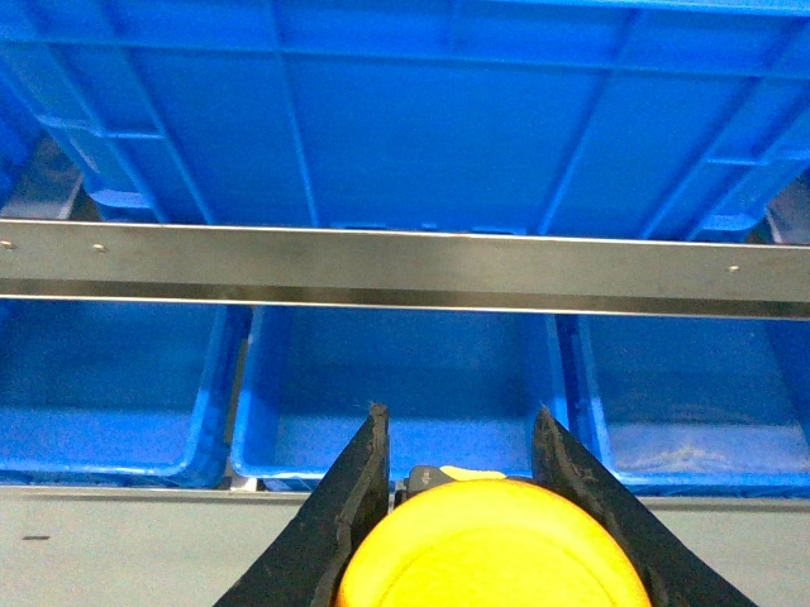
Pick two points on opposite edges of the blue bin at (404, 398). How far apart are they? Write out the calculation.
True size: about 42.1 cm
Edges: (241, 398), (565, 398)
Size in pixels = 565 - 241 = 324 px
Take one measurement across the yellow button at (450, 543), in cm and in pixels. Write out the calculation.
True size: about 3.3 cm
Edges: (362, 543), (615, 543)
Size in pixels = 615 - 362 = 253 px
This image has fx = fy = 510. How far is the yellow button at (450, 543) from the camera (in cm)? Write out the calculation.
Depth = focal length * true size / size in pixels = 510 * 3.3 / 253 = 6.7 cm
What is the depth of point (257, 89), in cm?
21.7
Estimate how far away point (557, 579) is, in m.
0.060
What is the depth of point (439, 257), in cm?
30.9
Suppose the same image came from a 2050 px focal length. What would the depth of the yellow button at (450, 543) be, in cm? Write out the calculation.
Depth = focal length * true size / size in pixels = 2050 * 3.3 / 253 = 26.7 cm
